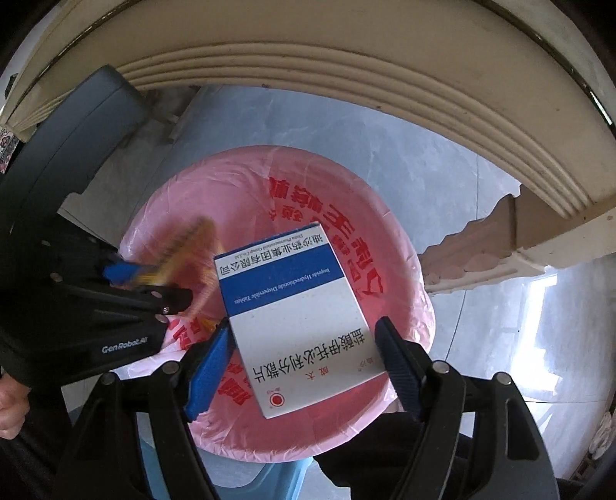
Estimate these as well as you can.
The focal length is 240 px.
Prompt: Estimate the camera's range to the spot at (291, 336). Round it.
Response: Around 0.10 m.

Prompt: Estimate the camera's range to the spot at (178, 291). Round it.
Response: Around 0.14 m.

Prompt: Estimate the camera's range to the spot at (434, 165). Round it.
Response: Around 0.48 m.

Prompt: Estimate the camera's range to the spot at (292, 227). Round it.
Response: Around 0.29 m.

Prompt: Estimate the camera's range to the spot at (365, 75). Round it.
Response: Around 0.08 m.

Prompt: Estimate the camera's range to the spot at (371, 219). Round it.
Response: Around 0.18 m.

